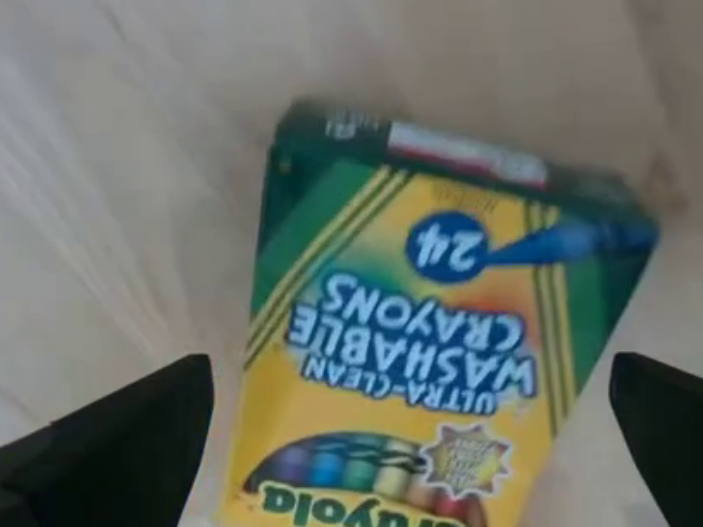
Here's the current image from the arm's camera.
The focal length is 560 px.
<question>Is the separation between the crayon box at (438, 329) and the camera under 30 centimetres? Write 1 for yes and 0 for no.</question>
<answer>1</answer>
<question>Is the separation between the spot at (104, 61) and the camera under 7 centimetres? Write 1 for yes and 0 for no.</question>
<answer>0</answer>
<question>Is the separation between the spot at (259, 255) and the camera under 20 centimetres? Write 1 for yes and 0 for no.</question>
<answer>1</answer>
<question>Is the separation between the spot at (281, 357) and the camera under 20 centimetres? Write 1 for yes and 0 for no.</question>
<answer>1</answer>
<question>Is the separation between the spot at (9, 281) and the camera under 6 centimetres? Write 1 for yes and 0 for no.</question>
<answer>0</answer>
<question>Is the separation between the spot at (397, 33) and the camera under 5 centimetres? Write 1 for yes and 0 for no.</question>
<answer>0</answer>
